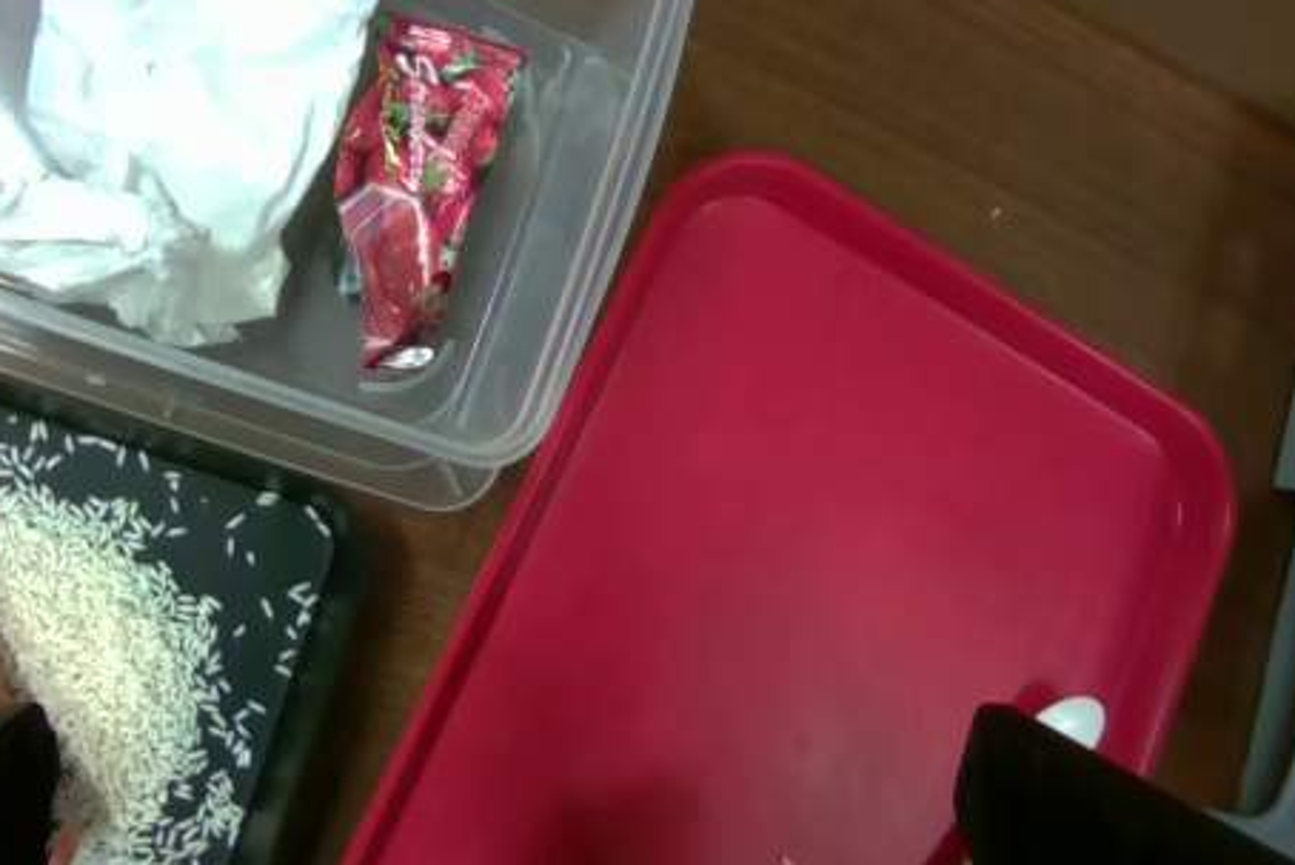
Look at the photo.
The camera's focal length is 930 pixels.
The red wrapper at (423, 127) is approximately five centimetres in width.
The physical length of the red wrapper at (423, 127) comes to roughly eleven centimetres.
